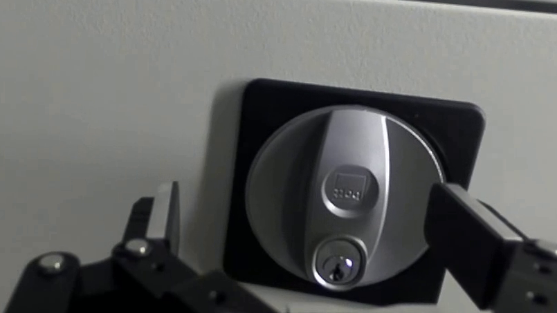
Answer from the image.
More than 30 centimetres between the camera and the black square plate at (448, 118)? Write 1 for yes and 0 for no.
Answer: 0
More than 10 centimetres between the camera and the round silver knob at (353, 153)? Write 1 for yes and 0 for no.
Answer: 1
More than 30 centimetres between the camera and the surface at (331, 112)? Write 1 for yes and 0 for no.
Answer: 0
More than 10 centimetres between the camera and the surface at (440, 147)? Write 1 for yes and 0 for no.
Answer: 1
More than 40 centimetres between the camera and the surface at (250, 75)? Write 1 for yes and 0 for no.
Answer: 0
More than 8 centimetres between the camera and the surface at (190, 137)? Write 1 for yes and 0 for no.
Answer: 1
